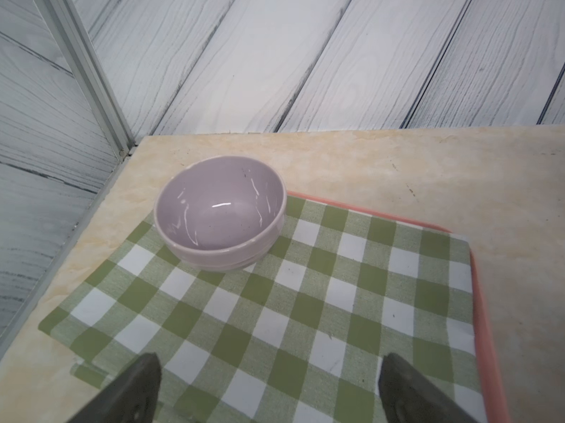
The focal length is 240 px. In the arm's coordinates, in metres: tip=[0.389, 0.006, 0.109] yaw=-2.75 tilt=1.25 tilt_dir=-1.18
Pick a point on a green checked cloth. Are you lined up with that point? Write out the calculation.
Green checked cloth: pixel (281, 313)
Spot straight below the gripper: (265, 406)
Gap right in the picture ≈ 0.015 m
Gap up in the picture ≈ 0.059 m
Picture right, in the arm's axes = (cos(yaw), sin(yaw)) = (cos(-2.75), sin(-2.75)) = (-0.924, -0.382)
Picture up, in the arm's axes = (-sin(yaw), cos(yaw)) = (0.382, -0.924)
Move = gap right × picture right + gap up × picture up = 0.015 × (-0.924, -0.382) + 0.059 × (0.382, -0.924) = (0.009, -0.060) m
Target = tip + move = (0.389, 0.006) + (0.009, -0.060) = (0.398, -0.054) m
Length of the move = √(0.009² + (-0.060)²) = 0.061 m
Lined up (within 0.02 m)? 0.061 ≥ 0.02, so no
